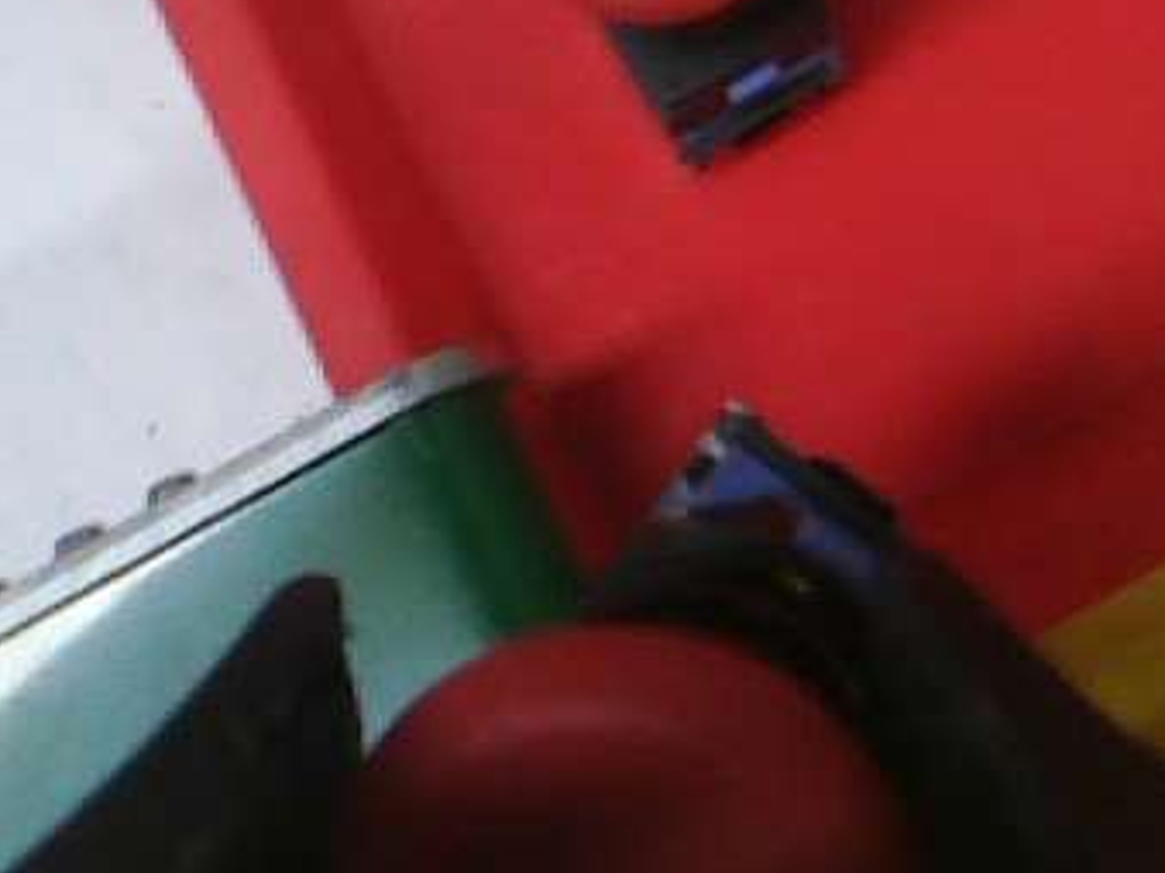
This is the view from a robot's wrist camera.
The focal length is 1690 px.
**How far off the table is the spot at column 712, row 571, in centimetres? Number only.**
14.8

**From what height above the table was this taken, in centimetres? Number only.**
27.0

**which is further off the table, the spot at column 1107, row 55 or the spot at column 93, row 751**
spot at column 93, row 751

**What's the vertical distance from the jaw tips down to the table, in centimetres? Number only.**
15.0

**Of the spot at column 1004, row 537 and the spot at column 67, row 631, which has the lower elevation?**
spot at column 1004, row 537

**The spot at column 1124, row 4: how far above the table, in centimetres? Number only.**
0.0

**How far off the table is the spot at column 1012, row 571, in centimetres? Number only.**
3.2

